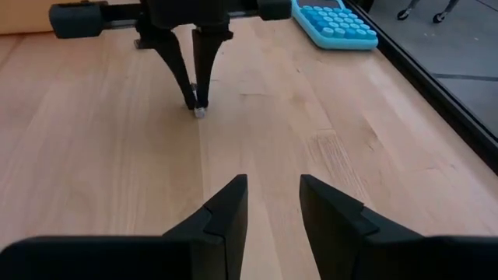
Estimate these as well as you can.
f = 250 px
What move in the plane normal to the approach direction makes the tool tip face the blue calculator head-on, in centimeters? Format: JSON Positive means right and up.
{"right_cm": 11.8, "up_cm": 7.7}
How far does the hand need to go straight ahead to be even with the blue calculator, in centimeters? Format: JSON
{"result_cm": 30.4}
